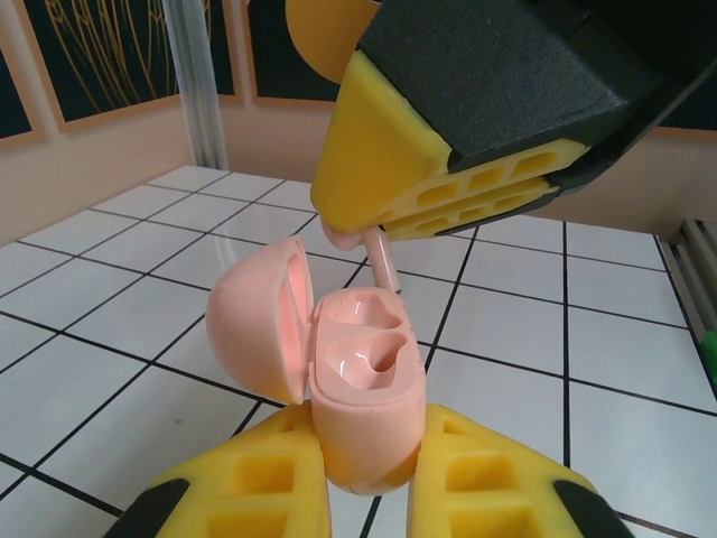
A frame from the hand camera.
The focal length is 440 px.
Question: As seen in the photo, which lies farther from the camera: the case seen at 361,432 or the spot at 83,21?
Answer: the spot at 83,21

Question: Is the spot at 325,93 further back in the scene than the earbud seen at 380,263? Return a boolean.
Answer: true

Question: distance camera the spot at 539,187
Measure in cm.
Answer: approx. 12.6 centimetres

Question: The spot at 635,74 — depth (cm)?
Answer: approx. 8.7 centimetres

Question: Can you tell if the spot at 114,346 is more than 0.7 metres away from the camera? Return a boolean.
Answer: false

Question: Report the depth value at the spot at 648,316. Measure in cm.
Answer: approx. 39.0 centimetres

